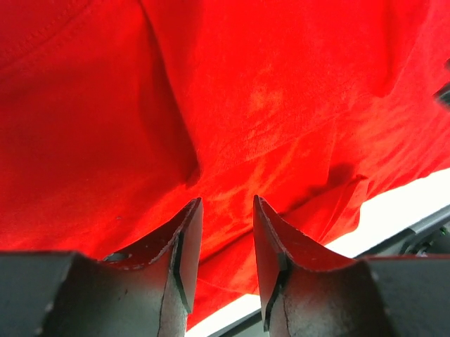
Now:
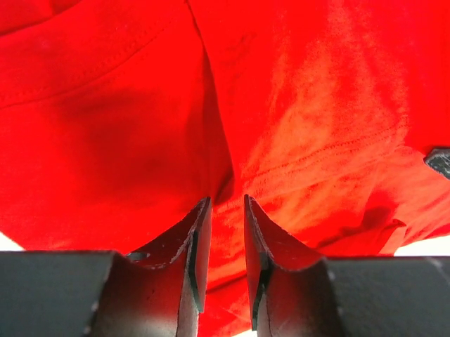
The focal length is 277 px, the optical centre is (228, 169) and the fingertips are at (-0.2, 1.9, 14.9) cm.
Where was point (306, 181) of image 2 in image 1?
[270, 146]
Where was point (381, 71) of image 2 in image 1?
[327, 26]
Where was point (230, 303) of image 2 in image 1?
[213, 277]
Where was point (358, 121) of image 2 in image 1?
[312, 80]
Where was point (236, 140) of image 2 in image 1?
[194, 110]
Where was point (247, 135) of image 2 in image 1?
[204, 104]
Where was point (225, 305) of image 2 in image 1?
[208, 280]
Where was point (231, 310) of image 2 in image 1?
[215, 284]
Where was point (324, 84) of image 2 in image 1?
[273, 44]
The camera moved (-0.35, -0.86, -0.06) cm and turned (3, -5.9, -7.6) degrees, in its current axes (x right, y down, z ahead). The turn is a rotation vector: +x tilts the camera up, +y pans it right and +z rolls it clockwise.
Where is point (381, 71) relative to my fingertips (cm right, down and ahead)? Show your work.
Match in image 1: (327, 26)
Lens distortion: small
With the camera's turn undone = (327, 26) rotated by (-3, 5.9, 7.6) degrees = (375, 54)
Shift in y = 54 - 71 = -17 px
Pixels from centre = 54 - 169 = -115 px
Depth = (focal length · move down - pixels from centre · move ahead) / shift = (277 · (-0.86) - (-115) · (-0.06)) / (-17) = (-238.22 - 6.9) / (-17) = -245.12 / (-17) = 14.4 cm
Right of the camera ≈ 8.1 cm
Down from the camera ≈ -5.2 cm
From the fingertips = (right, down, depth) - fingertips = (8.1, -5.2, 14.4) - (-0.2, 1.9, 14.9) = (8.3, -7.1, -0.5) cm
Is that point where the fingertips would close? no
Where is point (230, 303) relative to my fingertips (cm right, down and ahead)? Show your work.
Match in image 1: (213, 277)
Lens distortion: small, but the point shifts too little to triangulate reliably
Estimated depth ≈ 20.4 cm
Right of the camera = (x - centre x) · depth / focal length = (230 - 228) · 20.4 / 277 = 0.1 cm
Down from the camera = (y - centre y) · depth / focal length = (303 - 169) · 20.4 / 277 = 9.9 cm
From the fingertips = (right, down, depth) - fingertips = (0.1, 9.9, 20.4) - (-0.2, 1.9, 14.9) = (0.3, 8.0, 5.5) cm
Is that point where the fingertips would close? no
